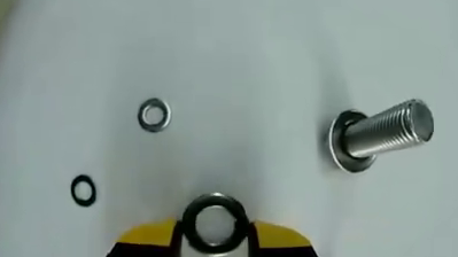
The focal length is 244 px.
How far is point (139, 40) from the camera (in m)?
0.148
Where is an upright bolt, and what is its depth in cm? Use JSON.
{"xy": [381, 130], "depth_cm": 8.4}
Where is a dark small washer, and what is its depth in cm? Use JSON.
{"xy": [83, 189], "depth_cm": 12.7}
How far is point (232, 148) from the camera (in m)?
0.131
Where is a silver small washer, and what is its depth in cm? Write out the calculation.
Location: (154, 114)
Edge pixels: (154, 98), (154, 132)
Apparent size = 132 − 98 = 34 px
True size ≈ 2.0 cm
Distance from the camera = focal length × true size / apparent size = 244 × 2.0 / 34 = 14.4 cm
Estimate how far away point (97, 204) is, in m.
0.125
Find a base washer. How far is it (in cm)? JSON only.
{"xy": [339, 146], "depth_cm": 11.5}
